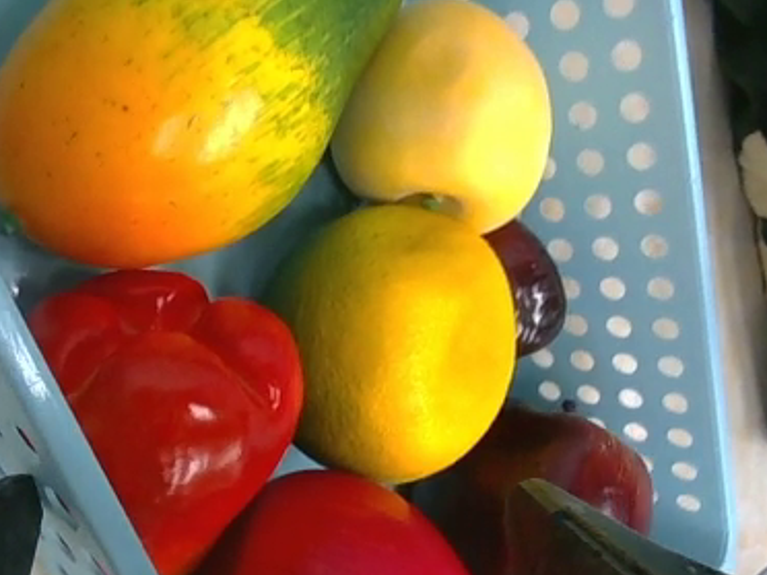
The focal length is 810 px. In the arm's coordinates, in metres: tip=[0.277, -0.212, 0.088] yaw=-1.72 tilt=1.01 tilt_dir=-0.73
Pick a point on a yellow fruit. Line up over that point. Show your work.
Yellow fruit: pixel (392, 297)
Spot straight below the gripper: (225, 488)
Gap right in the picture ~ 0.051 m
Gap up in the picture ~ 0.039 m
Picture right, in the arm's axes = (cos(yaw), sin(yaw)) = (cos(-1.72), sin(-1.72)) = (-0.149, -0.989)
Picture up, in the arm's axes = (-sin(yaw), cos(yaw)) = (0.989, -0.149)
Move = gap right * picture right + gap up * picture up = 0.051 * (-0.149, -0.989) + 0.039 * (0.989, -0.149) = (0.031, -0.056) m
Goal = tip + move = (0.277, -0.212) + (0.031, -0.056) = (0.308, -0.268) m
Length of the move = sqrt(0.031**2 + (-0.056)**2) = 0.064 m
Lined up before moving (within 0.02 m)? 0.064 >= 0.02, so no
